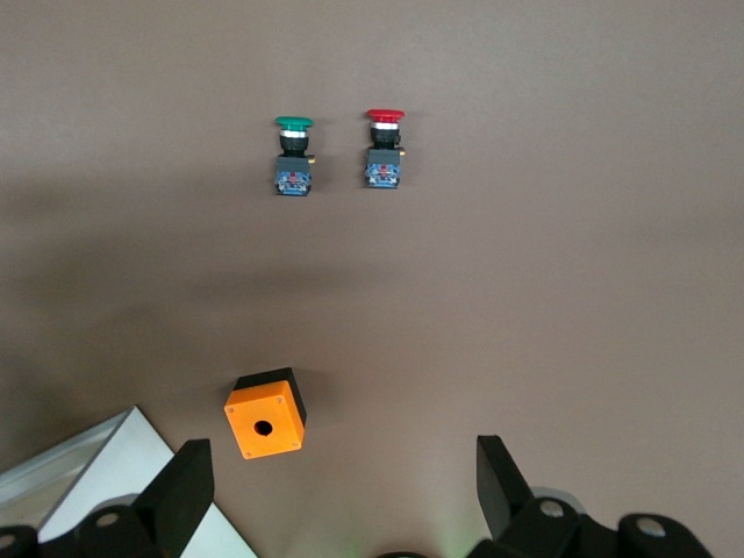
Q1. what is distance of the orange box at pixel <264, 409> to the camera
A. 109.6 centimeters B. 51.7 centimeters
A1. B

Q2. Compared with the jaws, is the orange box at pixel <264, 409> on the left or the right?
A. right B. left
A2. B

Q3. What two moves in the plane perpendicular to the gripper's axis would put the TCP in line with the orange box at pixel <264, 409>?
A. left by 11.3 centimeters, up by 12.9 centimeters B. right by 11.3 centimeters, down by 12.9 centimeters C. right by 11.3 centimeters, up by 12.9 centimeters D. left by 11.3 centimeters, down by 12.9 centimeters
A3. D

